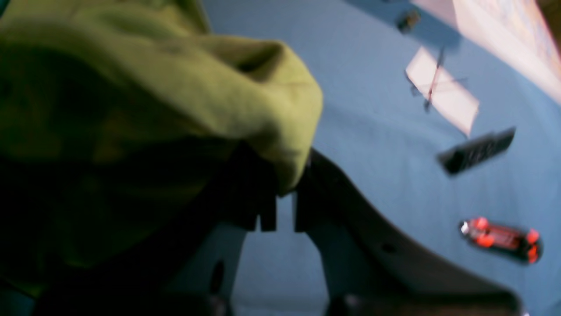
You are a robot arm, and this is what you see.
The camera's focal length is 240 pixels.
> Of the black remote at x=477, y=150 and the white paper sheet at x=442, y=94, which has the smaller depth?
black remote
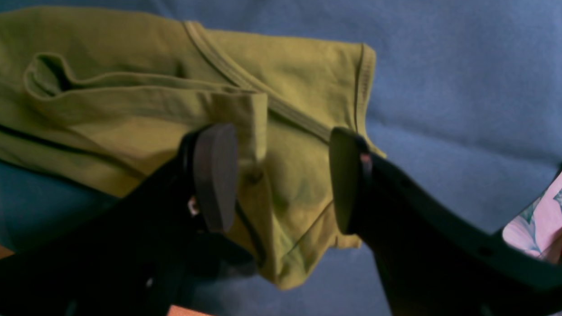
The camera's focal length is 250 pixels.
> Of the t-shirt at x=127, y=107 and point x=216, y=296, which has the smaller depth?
t-shirt at x=127, y=107
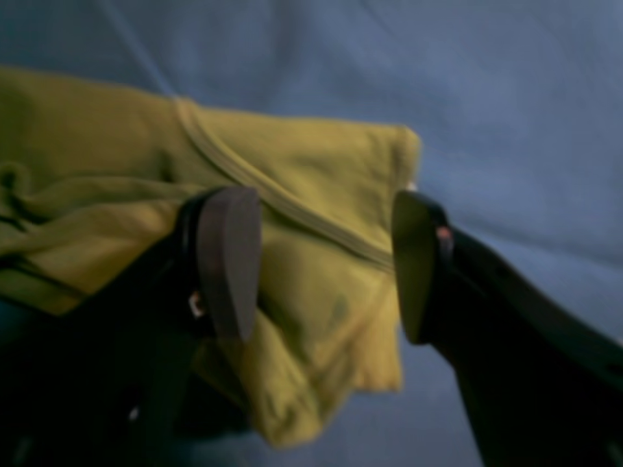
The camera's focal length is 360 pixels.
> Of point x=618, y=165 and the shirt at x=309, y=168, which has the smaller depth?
shirt at x=309, y=168
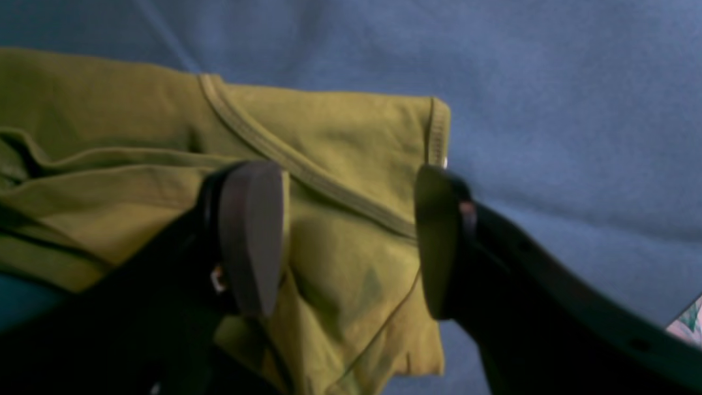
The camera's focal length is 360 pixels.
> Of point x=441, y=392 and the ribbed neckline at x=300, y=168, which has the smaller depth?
ribbed neckline at x=300, y=168
